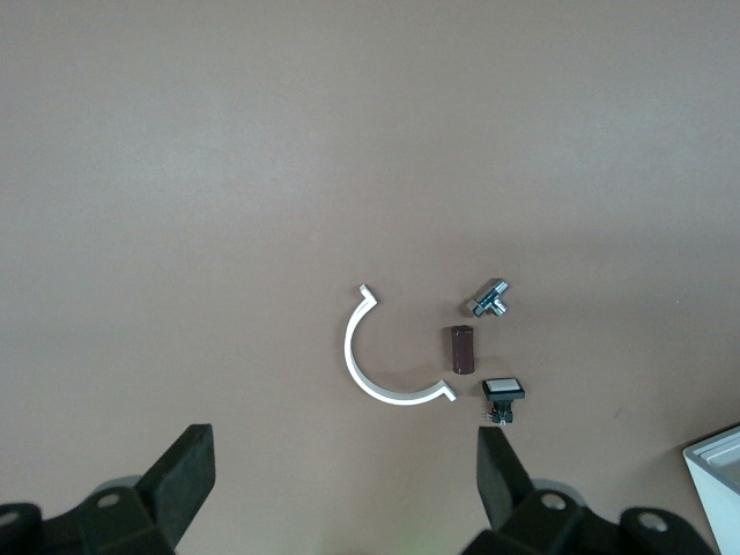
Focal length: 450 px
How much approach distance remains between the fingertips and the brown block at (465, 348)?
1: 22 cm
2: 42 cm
2
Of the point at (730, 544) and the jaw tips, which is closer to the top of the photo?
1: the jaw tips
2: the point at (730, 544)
1
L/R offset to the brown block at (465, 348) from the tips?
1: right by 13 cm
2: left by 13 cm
1
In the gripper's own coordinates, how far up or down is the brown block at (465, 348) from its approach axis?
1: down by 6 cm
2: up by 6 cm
1
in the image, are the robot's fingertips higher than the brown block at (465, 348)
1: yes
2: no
2
